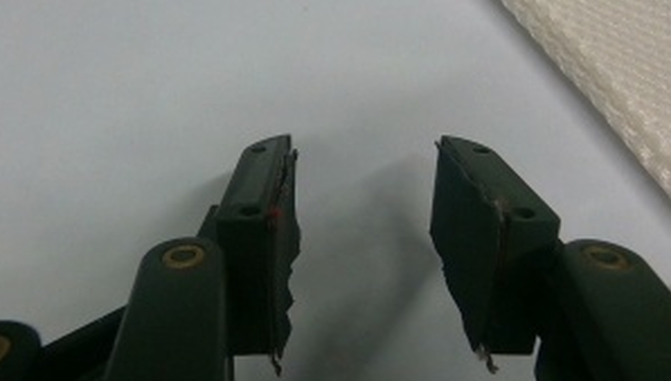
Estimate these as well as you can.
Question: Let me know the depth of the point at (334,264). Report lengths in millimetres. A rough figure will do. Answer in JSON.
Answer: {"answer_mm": 114}

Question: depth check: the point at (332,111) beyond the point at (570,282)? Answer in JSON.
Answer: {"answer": true}

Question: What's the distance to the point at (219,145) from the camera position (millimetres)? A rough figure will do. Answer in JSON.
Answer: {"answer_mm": 124}

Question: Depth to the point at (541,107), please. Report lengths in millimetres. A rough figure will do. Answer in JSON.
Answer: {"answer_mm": 132}

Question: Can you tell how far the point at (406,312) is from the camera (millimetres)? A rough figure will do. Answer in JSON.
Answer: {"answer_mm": 110}

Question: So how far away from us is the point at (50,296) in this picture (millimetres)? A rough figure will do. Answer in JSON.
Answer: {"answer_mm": 108}

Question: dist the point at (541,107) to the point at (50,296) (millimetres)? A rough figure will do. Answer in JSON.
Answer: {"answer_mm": 130}

